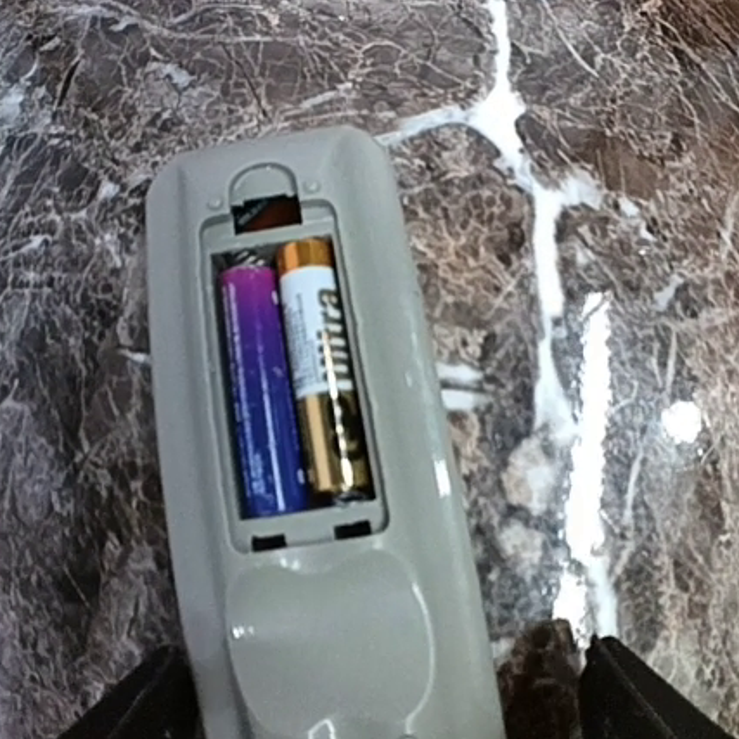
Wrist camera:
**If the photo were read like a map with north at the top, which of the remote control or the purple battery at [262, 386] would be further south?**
the remote control

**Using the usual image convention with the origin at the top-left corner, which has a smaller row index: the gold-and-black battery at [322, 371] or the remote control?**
the gold-and-black battery

